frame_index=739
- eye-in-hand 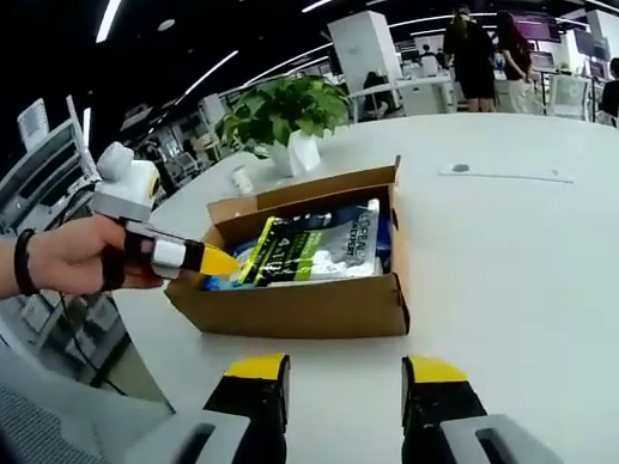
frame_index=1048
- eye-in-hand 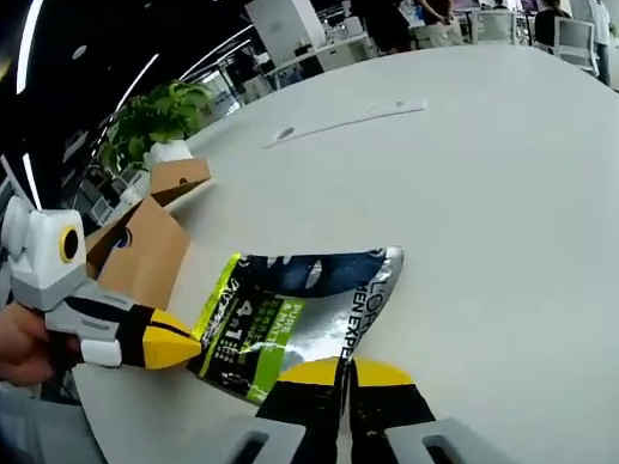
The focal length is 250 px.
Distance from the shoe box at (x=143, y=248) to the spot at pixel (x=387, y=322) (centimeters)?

Around 26.8 centimeters, point to point.

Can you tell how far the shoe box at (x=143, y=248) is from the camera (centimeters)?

Roughly 24.9 centimeters from the viewpoint.

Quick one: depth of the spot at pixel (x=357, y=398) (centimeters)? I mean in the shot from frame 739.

It's roughly 18.6 centimeters from the lens.

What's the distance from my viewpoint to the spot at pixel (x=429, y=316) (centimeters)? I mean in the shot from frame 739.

It's about 22.5 centimeters away.

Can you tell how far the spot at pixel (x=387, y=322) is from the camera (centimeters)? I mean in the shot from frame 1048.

Approximately 13.6 centimeters.

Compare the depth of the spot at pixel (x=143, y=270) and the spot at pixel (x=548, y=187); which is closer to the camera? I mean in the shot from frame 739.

I'd say the spot at pixel (x=143, y=270).

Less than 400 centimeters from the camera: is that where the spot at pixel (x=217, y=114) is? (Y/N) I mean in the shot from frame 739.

N

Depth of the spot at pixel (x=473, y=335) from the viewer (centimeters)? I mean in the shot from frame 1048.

10.5 centimeters from the camera.

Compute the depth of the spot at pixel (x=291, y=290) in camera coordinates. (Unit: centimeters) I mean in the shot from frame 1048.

It's 17.1 centimeters away.

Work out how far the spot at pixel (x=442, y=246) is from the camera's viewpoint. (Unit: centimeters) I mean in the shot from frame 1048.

That's 15.1 centimeters.

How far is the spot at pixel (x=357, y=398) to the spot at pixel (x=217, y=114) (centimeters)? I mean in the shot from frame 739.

I'd say 663.8 centimeters.

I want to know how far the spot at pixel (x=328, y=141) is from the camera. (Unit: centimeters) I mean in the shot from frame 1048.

That's 34.2 centimeters.

